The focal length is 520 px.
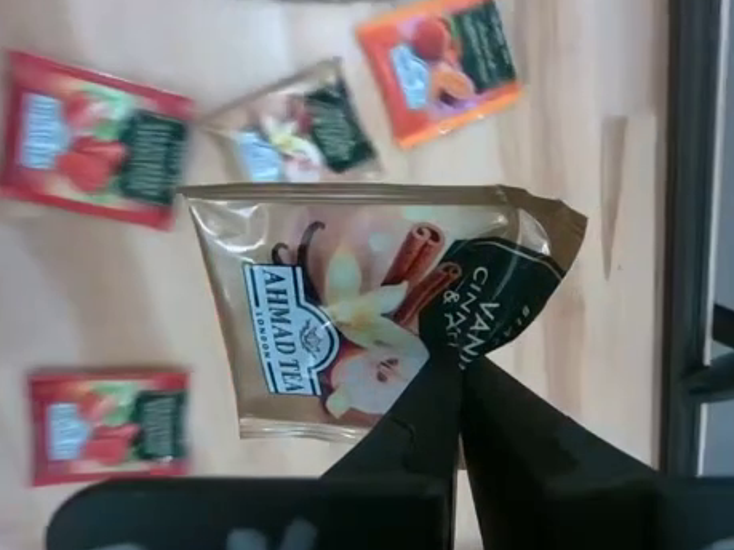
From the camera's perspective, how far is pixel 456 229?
0.300ft

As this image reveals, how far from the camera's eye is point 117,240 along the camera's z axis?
26.5cm

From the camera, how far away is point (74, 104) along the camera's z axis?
243 millimetres

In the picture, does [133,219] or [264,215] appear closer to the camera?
[264,215]

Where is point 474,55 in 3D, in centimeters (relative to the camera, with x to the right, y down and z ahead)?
(5.8, -11.8, 27.6)

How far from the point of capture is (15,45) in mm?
237

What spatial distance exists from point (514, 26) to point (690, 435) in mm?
313

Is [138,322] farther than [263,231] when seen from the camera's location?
Yes

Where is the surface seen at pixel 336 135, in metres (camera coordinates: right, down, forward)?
(-0.015, -0.072, 0.272)

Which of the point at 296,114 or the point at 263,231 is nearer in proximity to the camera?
the point at 263,231

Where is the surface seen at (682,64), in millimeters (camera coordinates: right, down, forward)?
(190, -127, 299)

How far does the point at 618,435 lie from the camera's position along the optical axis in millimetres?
373

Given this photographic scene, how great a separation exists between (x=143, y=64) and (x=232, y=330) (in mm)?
194

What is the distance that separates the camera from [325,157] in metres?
0.273

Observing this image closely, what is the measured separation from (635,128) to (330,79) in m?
0.192

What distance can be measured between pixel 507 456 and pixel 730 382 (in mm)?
357

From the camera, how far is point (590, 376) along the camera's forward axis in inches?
13.90

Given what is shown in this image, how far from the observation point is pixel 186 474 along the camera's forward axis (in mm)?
303

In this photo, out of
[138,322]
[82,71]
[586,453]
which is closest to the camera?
[586,453]

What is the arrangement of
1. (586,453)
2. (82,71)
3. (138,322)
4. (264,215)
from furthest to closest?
(138,322)
(82,71)
(264,215)
(586,453)

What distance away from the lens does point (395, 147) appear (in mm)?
283

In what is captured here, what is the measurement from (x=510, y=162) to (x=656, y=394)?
0.216 m

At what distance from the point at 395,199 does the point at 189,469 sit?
266 mm
